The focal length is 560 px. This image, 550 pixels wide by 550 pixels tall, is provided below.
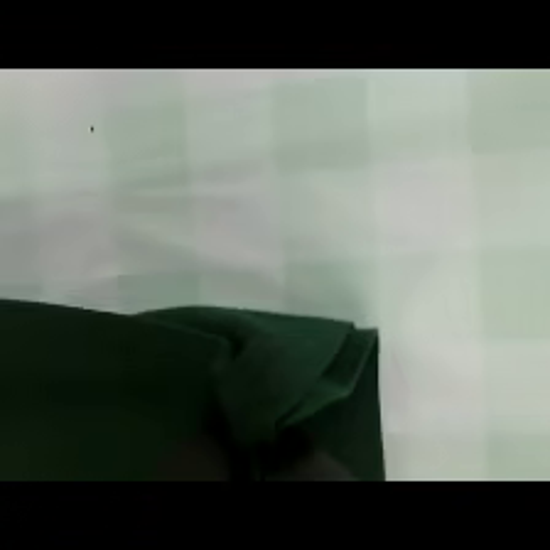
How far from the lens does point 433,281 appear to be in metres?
0.24

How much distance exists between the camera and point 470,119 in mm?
233

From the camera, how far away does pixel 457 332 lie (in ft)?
0.77

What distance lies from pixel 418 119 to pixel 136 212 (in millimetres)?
131

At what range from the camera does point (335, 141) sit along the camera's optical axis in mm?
244

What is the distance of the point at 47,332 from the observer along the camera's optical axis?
0.28 m

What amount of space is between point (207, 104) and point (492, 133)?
0.12m

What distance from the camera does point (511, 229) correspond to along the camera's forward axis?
230 millimetres

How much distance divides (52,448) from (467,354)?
19.7 cm

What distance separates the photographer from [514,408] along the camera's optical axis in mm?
232

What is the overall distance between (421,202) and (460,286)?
39 mm

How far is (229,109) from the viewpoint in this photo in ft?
0.83

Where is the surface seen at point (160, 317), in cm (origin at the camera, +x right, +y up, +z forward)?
(-3.7, -0.5, 26.4)

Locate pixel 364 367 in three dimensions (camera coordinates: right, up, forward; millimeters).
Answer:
(53, -26, 239)

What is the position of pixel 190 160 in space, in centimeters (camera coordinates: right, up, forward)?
(-2.2, 6.7, 25.8)

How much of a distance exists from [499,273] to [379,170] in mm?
65

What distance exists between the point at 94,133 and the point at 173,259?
0.07m

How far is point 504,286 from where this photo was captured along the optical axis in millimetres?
231
